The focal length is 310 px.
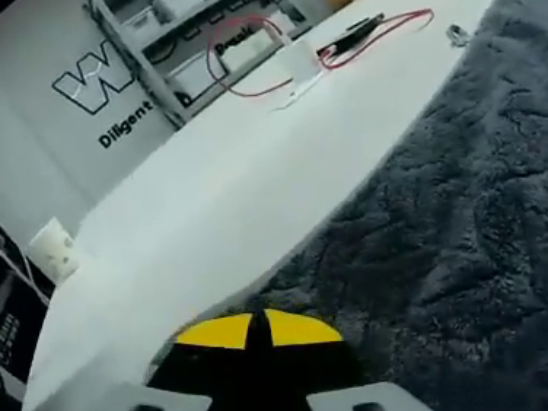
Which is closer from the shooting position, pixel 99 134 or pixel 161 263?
pixel 161 263

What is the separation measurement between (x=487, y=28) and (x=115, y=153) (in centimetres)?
226.8

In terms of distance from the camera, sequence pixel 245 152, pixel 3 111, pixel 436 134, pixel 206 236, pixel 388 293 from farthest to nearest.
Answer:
pixel 3 111 > pixel 245 152 > pixel 206 236 > pixel 436 134 > pixel 388 293

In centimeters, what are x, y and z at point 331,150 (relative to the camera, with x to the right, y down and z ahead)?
(4.1, -3.9, 21.6)

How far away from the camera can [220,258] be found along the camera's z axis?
0.19 m

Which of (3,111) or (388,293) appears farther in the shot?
(3,111)

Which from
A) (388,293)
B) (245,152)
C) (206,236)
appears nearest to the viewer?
(388,293)

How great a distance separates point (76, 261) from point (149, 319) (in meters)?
0.32

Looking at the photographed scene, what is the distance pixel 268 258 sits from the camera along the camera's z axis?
0.16 meters

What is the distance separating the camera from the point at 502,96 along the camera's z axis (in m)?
0.13

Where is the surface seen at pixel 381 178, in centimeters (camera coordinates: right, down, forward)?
(5.7, -1.4, 15.7)

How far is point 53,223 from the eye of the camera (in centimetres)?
39.6

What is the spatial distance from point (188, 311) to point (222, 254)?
0.04 metres

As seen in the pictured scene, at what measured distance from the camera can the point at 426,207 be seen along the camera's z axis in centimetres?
12.2

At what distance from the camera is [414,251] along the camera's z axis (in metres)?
0.11

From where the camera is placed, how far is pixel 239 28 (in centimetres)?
229.8

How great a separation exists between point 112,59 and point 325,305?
94.10 inches

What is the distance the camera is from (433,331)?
82 millimetres

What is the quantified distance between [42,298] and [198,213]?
2041mm

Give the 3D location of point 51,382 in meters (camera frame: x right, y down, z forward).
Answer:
(-0.189, 0.162, 0.184)

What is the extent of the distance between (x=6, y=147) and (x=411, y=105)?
2.37m

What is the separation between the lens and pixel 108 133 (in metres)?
1.96

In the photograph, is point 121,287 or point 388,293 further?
point 121,287
